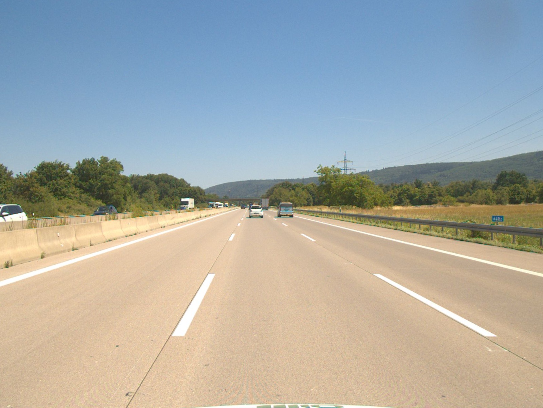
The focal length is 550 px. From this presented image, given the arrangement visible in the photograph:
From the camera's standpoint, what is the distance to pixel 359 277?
11777 millimetres

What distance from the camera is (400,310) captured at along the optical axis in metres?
8.05

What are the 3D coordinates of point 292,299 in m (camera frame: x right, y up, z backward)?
(0.35, -1.49, -9.01)

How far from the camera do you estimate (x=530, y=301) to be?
8874mm

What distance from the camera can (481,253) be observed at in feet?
58.0

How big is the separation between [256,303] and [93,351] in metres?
3.25

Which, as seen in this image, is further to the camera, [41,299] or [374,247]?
[374,247]

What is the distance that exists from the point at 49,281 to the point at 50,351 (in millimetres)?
5690

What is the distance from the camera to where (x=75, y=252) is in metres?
18.0

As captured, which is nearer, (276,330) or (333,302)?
(276,330)

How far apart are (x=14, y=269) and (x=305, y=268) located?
7070 mm

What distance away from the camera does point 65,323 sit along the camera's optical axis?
7200mm

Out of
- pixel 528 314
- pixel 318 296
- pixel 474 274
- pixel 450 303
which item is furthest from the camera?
pixel 474 274

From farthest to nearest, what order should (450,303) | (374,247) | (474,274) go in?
(374,247), (474,274), (450,303)

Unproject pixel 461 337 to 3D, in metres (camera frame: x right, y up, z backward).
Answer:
(2.22, -1.48, -6.40)

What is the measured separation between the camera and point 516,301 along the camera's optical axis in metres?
8.90

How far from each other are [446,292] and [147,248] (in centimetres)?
1243

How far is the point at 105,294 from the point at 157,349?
12.9 ft

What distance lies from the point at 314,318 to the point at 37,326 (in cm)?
359

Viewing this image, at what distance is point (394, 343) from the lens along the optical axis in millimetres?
6183

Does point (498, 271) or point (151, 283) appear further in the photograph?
point (498, 271)

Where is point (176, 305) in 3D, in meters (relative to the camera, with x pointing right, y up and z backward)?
(-1.48, -1.50, -8.51)

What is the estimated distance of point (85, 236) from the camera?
67.3 feet
